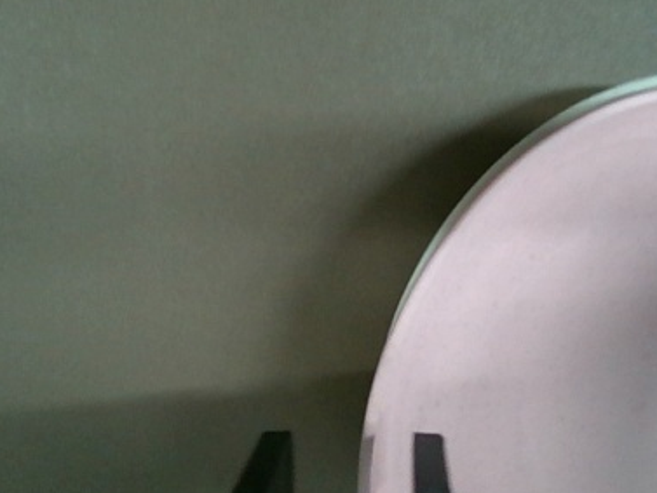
(1) Using depth, how far is point (431,0) from point (379,283), in cm? Digits only.
Solution: 8
(2) Estimate the camera's range to point (103,448). Use cm. Digits only.
Solution: 19
(3) Give me the depth of point (431,0). Use cm. Digits only.
Solution: 18
(4) point (379,283) or point (429,467) nearer to camera
Solution: point (429,467)
(5) I want to know how far point (215,25) is from point (28,27). Use cm. Digits only.
Solution: 4
(6) camera to point (215,25) distance pls
Use cm. Digits only.
Solution: 18
